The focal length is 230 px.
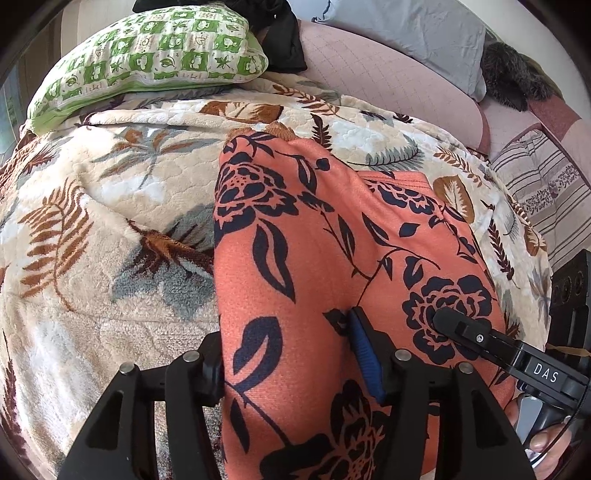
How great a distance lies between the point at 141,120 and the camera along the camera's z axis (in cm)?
22.6

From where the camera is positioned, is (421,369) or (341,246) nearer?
(421,369)

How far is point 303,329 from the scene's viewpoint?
8.2cm

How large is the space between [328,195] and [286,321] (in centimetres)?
9.9

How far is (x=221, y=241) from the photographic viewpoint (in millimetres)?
99

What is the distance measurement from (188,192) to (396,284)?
192 millimetres

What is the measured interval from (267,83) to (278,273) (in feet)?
1.489

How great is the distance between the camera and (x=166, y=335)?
0.121 meters

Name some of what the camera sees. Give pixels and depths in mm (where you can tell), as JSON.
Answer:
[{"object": "striped cushion", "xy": [543, 195]}, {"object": "leaf-patterned blanket", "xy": [92, 229]}, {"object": "pink bolster", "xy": [388, 92], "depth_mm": 411}, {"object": "grey pillow", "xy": [406, 37]}, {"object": "green-and-white pillow", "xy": [147, 55]}, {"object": "black garment", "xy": [284, 40]}]

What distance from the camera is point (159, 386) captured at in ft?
0.201

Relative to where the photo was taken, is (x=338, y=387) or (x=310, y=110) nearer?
(x=338, y=387)

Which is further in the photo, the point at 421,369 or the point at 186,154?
the point at 186,154

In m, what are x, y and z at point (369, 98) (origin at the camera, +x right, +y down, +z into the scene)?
(0.177, -0.370, 0.423)

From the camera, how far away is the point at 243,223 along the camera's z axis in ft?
0.332

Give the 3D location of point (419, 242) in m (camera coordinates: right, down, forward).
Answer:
(0.096, -0.009, 0.156)

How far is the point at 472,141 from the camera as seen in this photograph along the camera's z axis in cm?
48.1

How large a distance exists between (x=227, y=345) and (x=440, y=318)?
5.06 inches

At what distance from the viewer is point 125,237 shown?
0.474 feet
